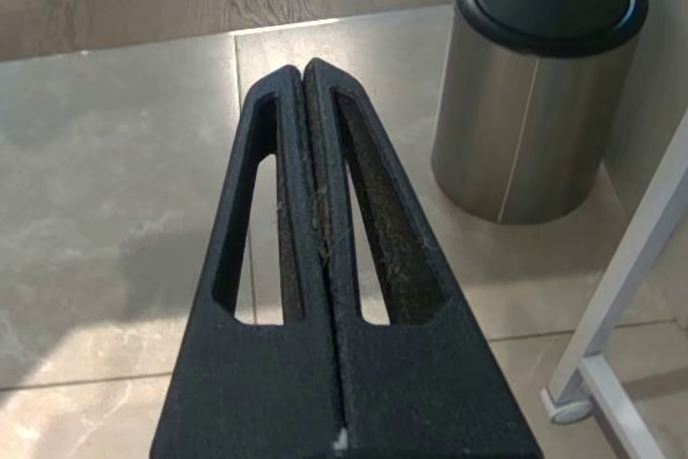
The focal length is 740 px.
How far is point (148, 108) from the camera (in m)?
1.177
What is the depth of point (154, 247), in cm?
101.4
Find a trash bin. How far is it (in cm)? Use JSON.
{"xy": [551, 1], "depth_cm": 82.9}
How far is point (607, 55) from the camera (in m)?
0.779
